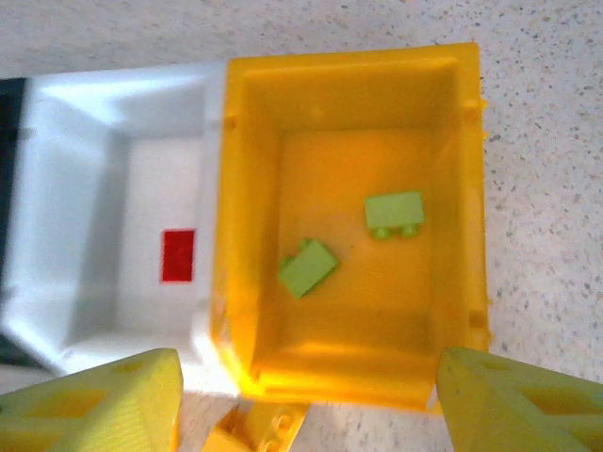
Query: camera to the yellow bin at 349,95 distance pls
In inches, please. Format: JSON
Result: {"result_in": 7.8}
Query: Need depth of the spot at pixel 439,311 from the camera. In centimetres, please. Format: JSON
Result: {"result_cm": 19.9}
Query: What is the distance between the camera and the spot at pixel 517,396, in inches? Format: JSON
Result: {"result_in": 2.6}
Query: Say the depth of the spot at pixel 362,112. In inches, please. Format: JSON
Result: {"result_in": 8.6}
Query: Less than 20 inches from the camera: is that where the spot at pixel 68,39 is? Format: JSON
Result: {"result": true}
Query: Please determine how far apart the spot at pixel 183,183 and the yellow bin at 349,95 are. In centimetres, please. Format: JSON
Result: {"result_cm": 13.8}
